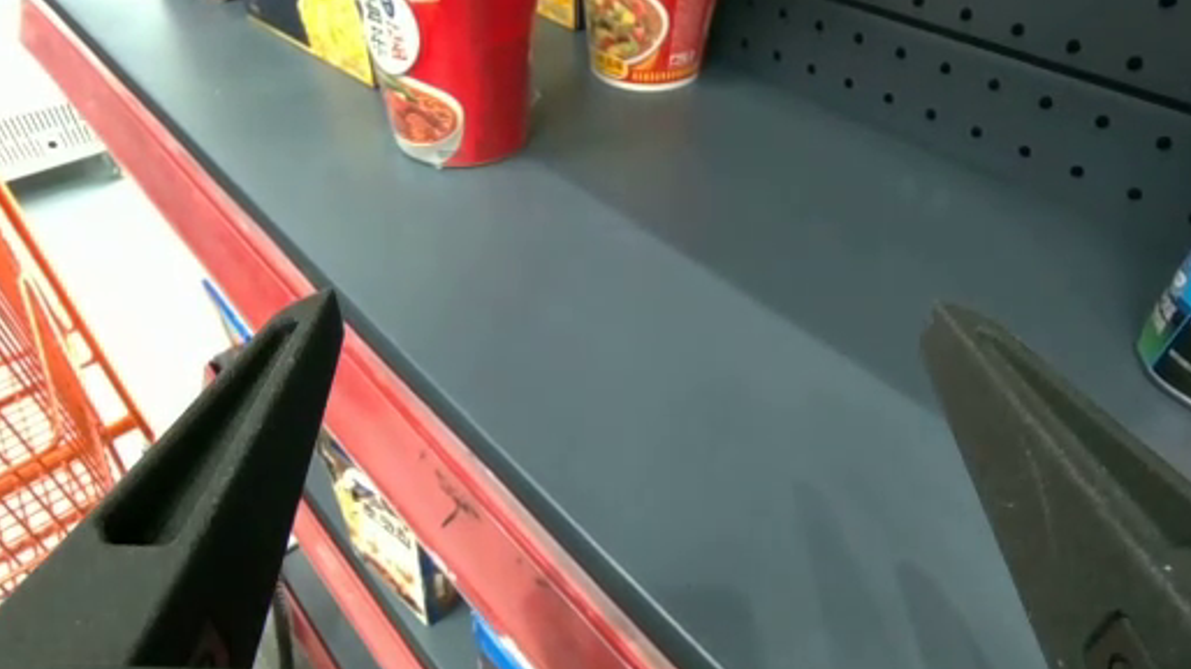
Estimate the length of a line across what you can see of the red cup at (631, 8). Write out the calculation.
Physical span: about 6.9 cm
Edges: (587, 8), (712, 8)
Span in the image = 712 - 587 = 125 px
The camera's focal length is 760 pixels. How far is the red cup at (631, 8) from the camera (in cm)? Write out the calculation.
Distance = focal length * physical span / span in the image = 760 * 6.9 / 125 = 42.0 cm
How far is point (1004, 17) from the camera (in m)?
0.342
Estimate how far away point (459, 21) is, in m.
0.320
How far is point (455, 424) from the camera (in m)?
0.246
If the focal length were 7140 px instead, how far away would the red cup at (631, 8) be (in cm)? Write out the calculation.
Distance = focal length * physical span / span in the image = 7140 * 6.9 / 125 = 394.1 cm
